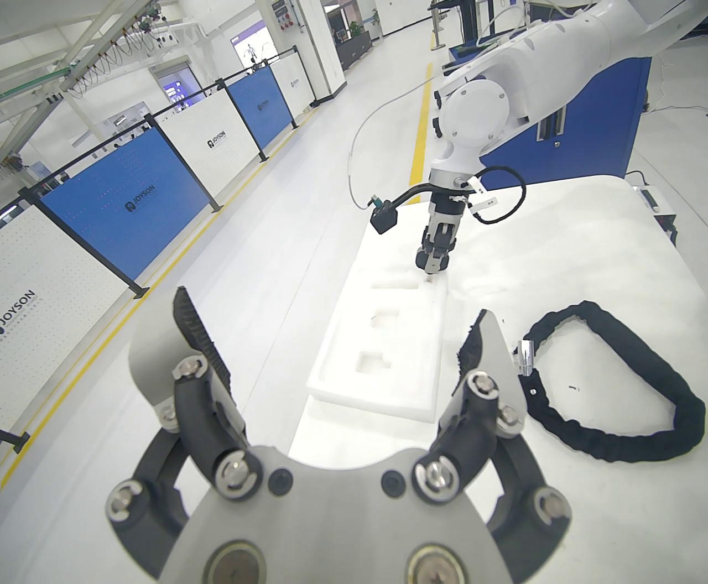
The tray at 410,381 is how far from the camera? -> About 0.38 metres.
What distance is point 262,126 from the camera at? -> About 4.16 metres.
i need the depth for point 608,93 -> About 0.81 metres.
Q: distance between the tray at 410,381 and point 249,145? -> About 4.51 metres.
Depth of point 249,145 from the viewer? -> About 3.91 metres.
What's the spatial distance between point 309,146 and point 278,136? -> About 1.51 metres.
